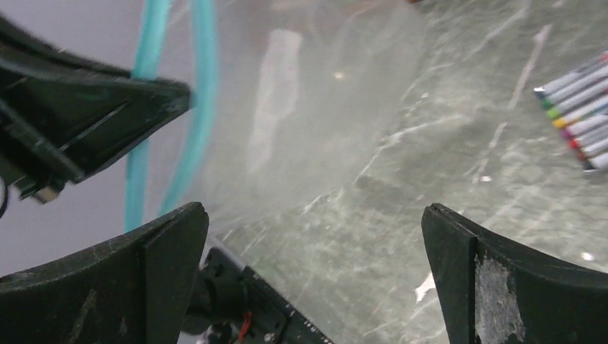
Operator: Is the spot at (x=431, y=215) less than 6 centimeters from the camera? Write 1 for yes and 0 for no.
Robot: 0
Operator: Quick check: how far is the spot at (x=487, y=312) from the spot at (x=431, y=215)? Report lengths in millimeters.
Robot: about 51 millimeters
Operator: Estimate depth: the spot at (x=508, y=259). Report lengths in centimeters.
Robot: about 8.1 centimeters
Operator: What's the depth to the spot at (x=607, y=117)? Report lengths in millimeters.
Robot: about 310 millimeters
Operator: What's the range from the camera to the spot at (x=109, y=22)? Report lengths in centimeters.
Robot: about 56.9 centimeters
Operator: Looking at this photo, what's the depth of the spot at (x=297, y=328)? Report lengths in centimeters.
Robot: about 48.9 centimeters
